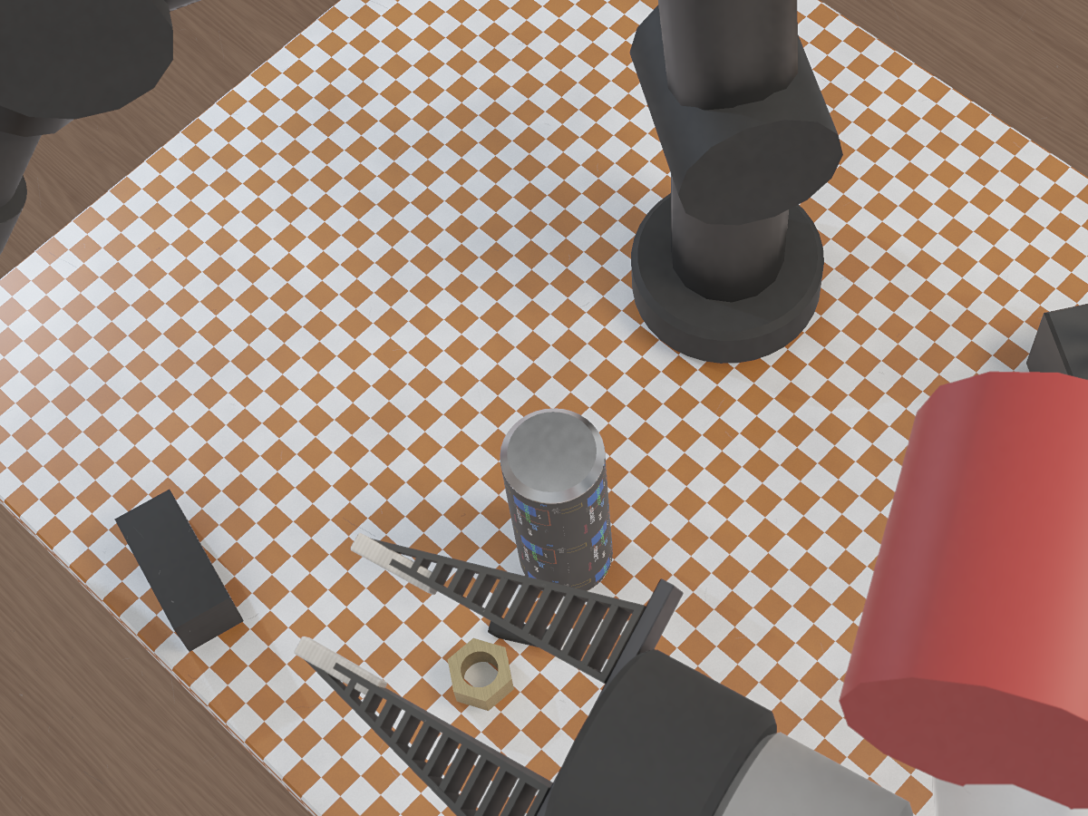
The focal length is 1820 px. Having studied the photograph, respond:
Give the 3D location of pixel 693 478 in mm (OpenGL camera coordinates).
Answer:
(86, -40, -1050)

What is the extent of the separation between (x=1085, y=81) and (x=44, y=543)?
5.300 feet

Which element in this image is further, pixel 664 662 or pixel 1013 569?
pixel 664 662

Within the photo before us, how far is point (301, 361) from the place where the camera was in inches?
43.41

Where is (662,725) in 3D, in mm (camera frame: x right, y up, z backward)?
(41, -111, -639)

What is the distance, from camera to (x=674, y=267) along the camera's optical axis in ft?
3.516

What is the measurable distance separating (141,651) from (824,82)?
1134 millimetres

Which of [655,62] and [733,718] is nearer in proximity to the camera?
[733,718]

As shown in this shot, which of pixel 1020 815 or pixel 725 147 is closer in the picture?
pixel 1020 815

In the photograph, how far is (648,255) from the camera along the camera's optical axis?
42.53 inches

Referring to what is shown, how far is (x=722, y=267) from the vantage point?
1.030 m

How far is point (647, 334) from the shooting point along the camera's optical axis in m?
1.096

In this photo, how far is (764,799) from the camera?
62.8 centimetres

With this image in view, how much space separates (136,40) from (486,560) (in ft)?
1.284

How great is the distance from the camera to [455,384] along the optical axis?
1.088m

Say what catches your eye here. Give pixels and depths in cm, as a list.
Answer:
- block (179, 570): 100.5 cm
- can (558, 498): 90.5 cm

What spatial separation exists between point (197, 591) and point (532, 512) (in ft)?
0.673

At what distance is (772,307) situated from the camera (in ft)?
3.472
